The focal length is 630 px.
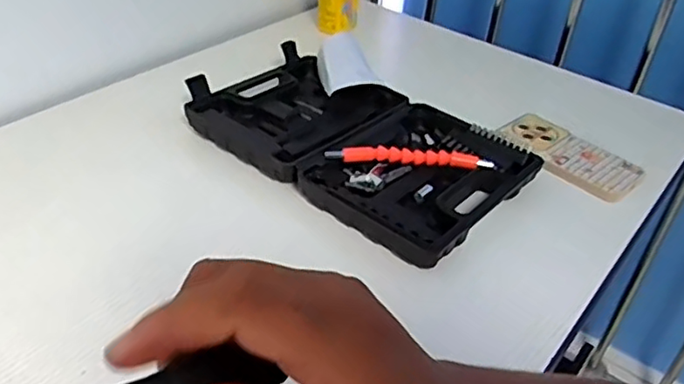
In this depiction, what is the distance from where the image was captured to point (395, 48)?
112.7cm

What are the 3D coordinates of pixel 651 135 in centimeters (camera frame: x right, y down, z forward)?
(46.3, -8.4, 94.1)

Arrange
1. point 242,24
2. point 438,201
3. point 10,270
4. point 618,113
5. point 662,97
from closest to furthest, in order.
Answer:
point 10,270 → point 438,201 → point 618,113 → point 242,24 → point 662,97

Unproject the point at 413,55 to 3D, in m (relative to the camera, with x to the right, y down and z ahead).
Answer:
(0.127, -0.242, 1.112)

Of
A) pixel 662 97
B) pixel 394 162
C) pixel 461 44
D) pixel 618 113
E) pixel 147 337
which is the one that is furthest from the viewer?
pixel 662 97

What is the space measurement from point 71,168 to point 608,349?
1.121 meters

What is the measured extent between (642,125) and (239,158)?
61.2 cm

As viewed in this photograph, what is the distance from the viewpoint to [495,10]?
1195 mm

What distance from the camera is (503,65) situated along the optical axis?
991mm

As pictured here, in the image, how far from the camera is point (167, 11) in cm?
135.1

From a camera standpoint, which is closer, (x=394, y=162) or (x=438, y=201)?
(x=438, y=201)

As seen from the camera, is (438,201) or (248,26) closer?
(438,201)

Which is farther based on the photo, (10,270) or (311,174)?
(311,174)

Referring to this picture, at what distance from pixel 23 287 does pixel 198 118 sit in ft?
0.861

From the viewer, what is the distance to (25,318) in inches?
18.90

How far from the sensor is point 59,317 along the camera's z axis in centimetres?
48.3

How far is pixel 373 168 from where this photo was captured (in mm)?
656

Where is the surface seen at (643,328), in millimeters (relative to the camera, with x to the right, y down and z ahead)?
(604, 274, 1259)

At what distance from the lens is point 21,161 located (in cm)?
63.7

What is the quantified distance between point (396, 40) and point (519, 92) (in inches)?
9.47

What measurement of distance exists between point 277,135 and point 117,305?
0.281 meters

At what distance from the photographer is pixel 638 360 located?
1292mm
